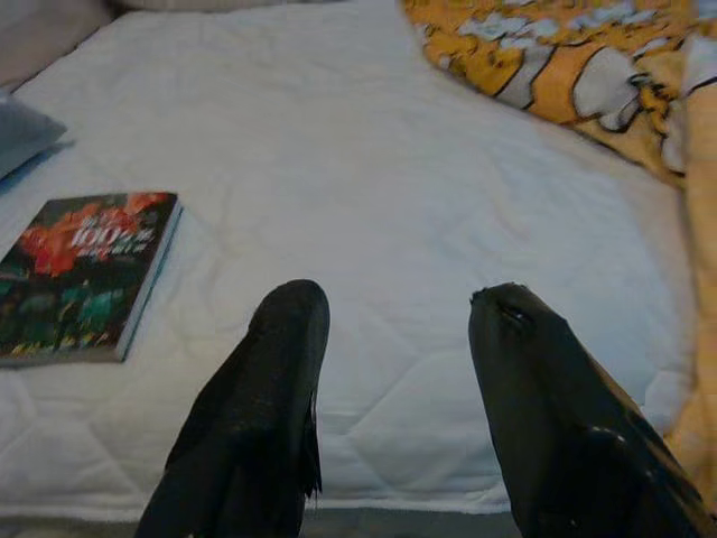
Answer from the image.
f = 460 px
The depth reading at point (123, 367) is 14.7 inches.
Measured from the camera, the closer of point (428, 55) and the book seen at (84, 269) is the book seen at (84, 269).
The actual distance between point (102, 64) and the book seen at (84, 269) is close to 25.4 inches.
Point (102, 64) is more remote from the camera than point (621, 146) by 12.5 inches.
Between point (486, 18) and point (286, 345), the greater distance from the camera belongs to point (486, 18).
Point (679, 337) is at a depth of 15.3 inches.
